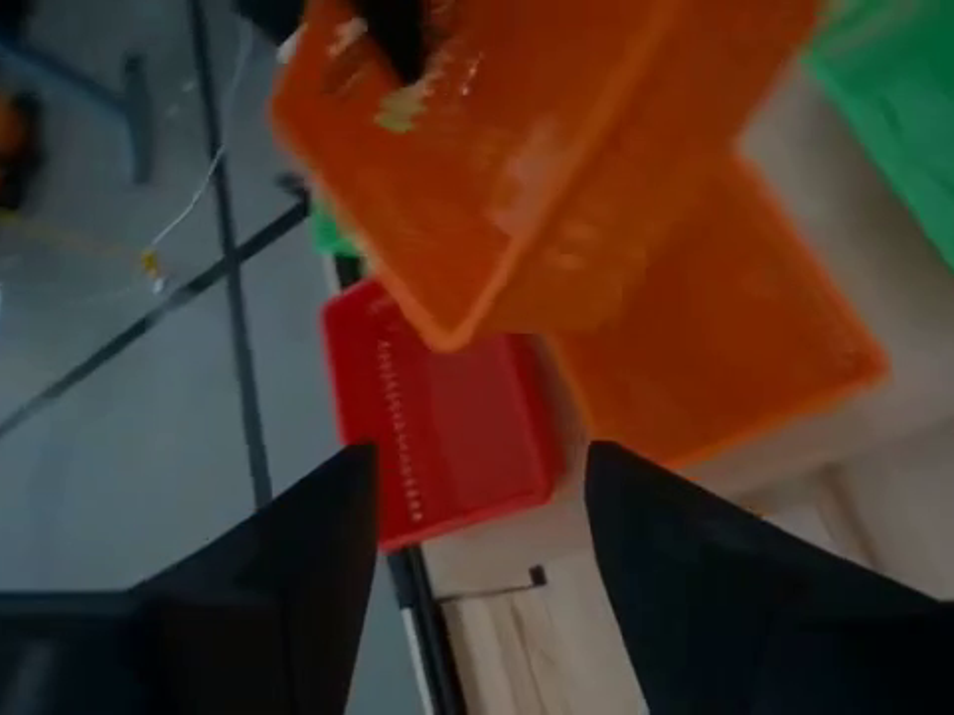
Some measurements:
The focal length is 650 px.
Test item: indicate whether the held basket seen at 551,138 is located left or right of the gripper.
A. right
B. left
A

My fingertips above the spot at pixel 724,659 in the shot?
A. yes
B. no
A

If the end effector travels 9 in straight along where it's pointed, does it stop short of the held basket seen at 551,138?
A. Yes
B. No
B

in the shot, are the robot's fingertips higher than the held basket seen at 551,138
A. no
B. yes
A

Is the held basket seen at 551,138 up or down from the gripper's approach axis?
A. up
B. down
A

